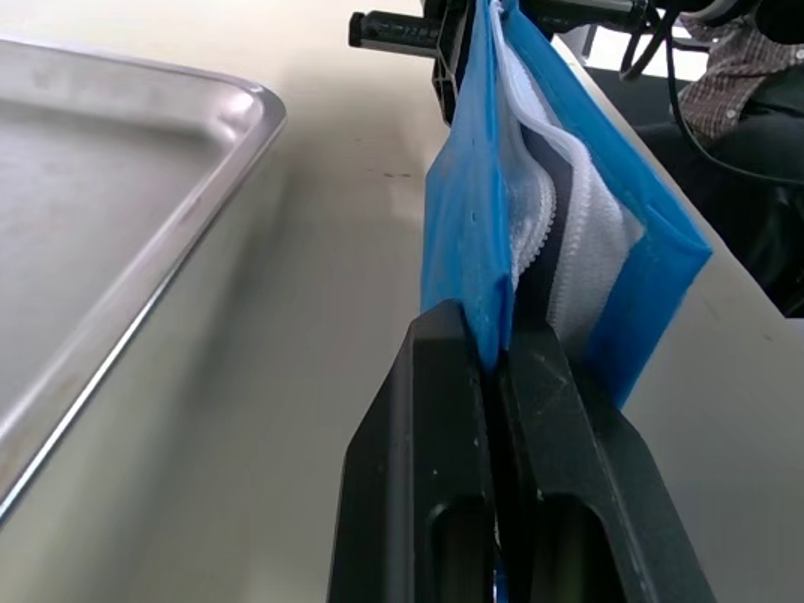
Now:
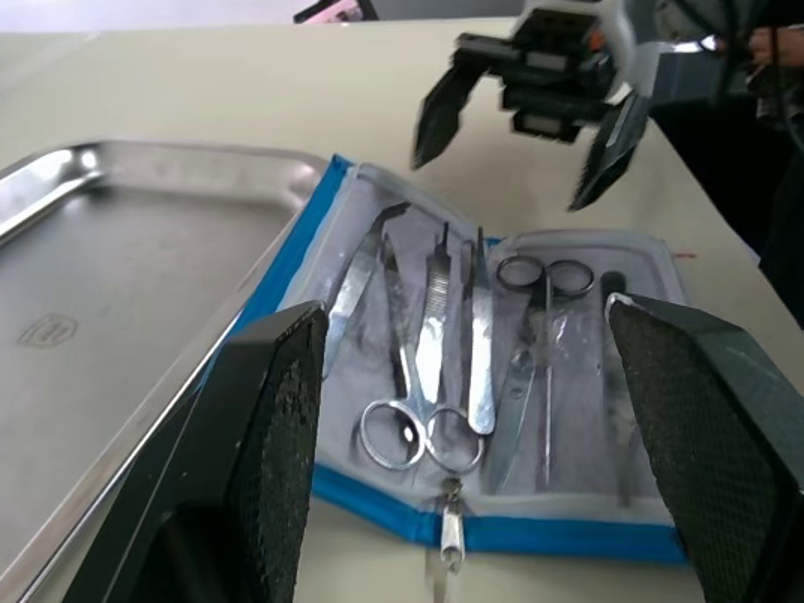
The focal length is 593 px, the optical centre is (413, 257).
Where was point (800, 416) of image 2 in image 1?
on the gripper
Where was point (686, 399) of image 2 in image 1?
on the gripper
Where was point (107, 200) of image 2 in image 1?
out of view
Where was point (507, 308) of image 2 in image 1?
hidden
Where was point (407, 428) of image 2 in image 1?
hidden
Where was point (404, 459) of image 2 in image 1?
hidden
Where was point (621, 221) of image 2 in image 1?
hidden
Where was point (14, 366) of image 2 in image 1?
out of view
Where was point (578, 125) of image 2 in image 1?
hidden
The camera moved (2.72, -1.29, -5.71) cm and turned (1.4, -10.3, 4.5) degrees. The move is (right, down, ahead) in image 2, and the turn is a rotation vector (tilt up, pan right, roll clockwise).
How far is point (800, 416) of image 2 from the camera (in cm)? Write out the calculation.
Match in image 1: it moves with the camera, so can't triangulate
Estimated depth ≈ 6.1 cm
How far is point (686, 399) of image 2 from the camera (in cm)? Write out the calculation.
Match in image 1: it moves with the camera, so can't triangulate
Estimated depth ≈ 7.4 cm
